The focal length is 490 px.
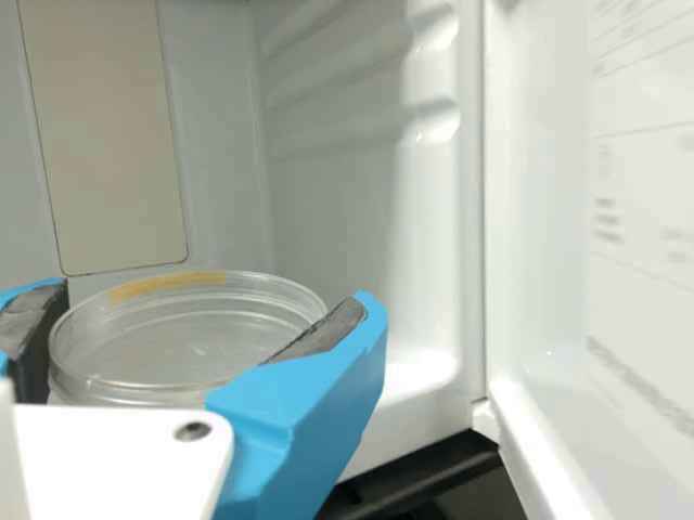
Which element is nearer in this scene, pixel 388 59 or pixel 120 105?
pixel 388 59

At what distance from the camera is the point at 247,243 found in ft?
1.471

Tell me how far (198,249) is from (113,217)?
2.86 inches

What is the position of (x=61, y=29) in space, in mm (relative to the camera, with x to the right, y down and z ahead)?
(-206, -166, 354)

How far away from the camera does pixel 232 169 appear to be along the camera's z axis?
0.434m

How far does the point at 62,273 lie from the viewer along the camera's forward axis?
38.0cm

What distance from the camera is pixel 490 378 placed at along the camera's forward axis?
10.42 inches

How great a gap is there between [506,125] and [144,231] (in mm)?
296

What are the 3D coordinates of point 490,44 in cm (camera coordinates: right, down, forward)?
(6.9, -10.3, 23.6)

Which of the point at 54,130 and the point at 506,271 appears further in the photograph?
the point at 54,130

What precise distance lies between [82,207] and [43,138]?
2.19 inches

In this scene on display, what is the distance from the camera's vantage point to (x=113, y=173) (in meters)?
0.385

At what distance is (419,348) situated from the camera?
29.0 cm

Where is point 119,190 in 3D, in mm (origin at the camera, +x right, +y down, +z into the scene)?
(-179, -55, 389)

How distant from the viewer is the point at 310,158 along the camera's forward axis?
1.232 feet

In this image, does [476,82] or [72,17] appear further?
[72,17]

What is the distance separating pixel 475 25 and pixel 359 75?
0.278 ft

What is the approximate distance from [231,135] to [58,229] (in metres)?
0.156

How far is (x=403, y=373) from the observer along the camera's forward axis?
0.276 metres

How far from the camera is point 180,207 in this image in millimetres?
415

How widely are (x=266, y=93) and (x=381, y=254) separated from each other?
196mm
